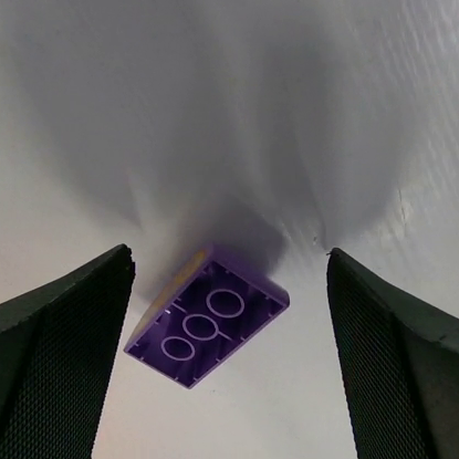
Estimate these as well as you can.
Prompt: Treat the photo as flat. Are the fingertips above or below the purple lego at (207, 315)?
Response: above

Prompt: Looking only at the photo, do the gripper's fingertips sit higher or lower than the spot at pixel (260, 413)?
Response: higher

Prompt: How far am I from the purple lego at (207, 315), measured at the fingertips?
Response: 23 millimetres

